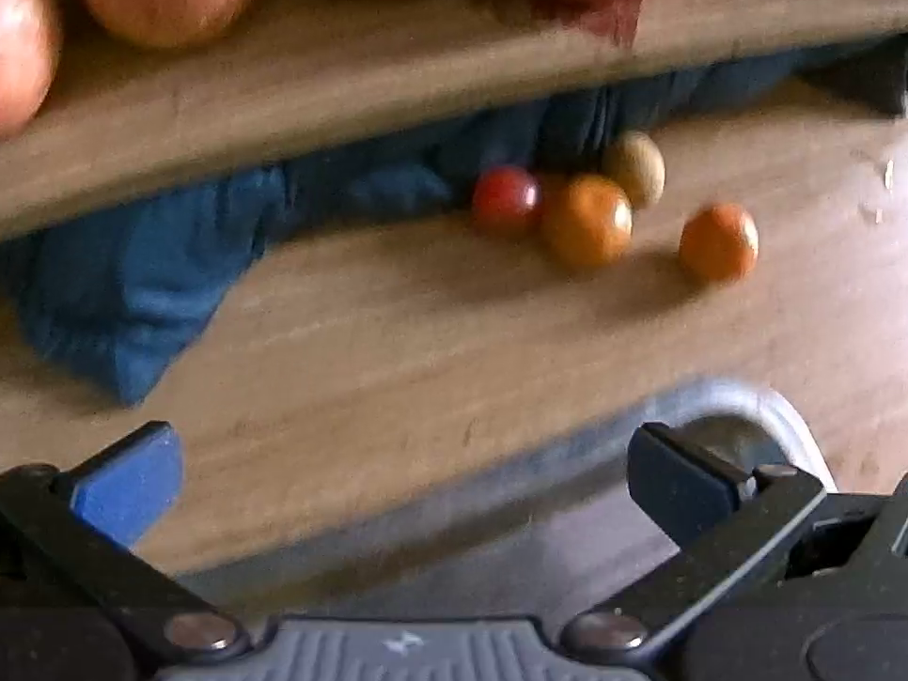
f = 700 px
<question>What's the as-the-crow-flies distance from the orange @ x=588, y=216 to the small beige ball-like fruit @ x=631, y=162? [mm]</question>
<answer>about 33 mm</answer>
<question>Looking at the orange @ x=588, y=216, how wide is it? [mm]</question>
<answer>about 32 mm</answer>
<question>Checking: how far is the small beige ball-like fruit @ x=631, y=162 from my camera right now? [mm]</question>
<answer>about 247 mm</answer>
